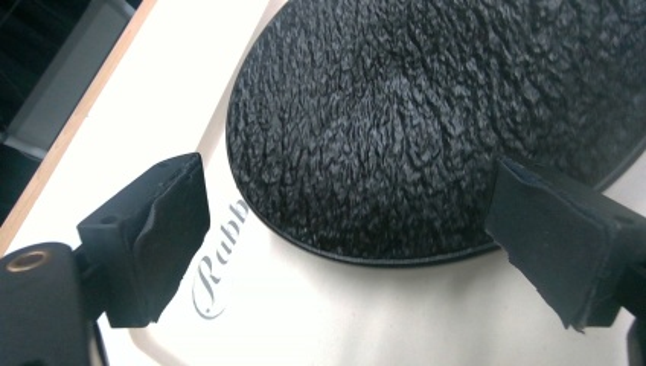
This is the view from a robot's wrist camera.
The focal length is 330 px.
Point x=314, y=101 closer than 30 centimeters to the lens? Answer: yes
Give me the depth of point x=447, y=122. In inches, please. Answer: 5.8 inches
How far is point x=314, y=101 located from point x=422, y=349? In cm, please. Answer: 13.2 centimeters
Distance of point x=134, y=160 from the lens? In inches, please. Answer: 11.0 inches
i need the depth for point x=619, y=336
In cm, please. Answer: 9.9 centimeters
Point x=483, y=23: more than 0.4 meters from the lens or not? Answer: no
